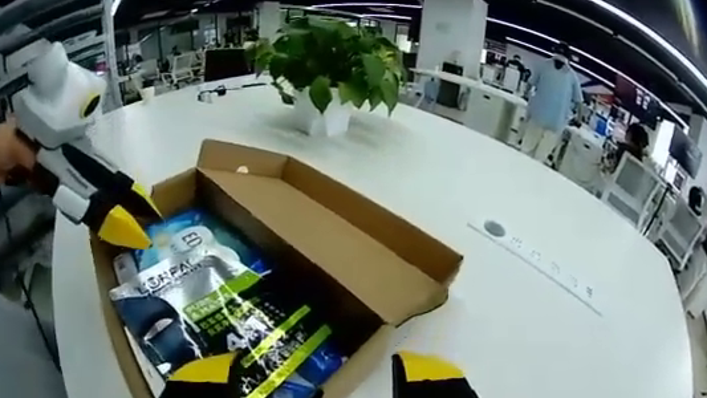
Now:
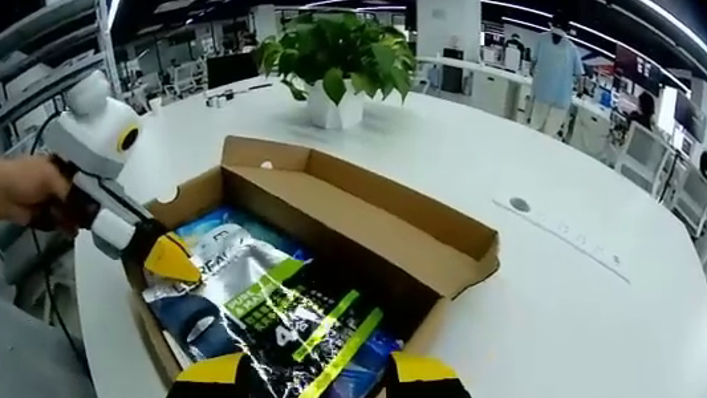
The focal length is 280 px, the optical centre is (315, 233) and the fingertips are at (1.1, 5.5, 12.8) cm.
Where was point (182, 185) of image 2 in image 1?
[157, 184]
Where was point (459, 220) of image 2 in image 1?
[426, 242]
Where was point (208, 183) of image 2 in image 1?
[182, 185]
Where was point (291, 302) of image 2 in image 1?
[244, 312]
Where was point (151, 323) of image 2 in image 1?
[113, 317]
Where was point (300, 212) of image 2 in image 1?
[263, 224]
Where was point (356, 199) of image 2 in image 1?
[327, 211]
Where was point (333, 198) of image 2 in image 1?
[303, 209]
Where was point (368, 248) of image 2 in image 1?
[322, 268]
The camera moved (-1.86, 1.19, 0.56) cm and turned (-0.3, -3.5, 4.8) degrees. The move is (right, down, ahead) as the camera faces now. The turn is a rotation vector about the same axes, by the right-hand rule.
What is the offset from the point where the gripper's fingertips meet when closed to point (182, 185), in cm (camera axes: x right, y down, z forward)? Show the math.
In image 1: (157, 184)
Lens distortion: too large to triangulate
Depth ≈ 29.7 cm
Right of the camera ≈ -15.5 cm
Down from the camera ≈ -5.7 cm
Offset = (right, down, depth) − fingertips = (-15.5, -5.7, 29.7) − (1.1, 5.5, 12.8) = (-16.6, -11.2, 16.9) cm
Between the fingers? no
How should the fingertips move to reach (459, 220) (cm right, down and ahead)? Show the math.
In image 1: (426, 242)
Lens distortion: too large to triangulate
Depth ≈ 28.4 cm
Right of the camera ≈ 16.1 cm
Down from the camera ≈ -1.4 cm
Offset = (right, down, depth) − fingertips = (16.1, -1.4, 28.4) − (1.1, 5.5, 12.8) = (15.0, -6.9, 15.6) cm
Between the fingers? no
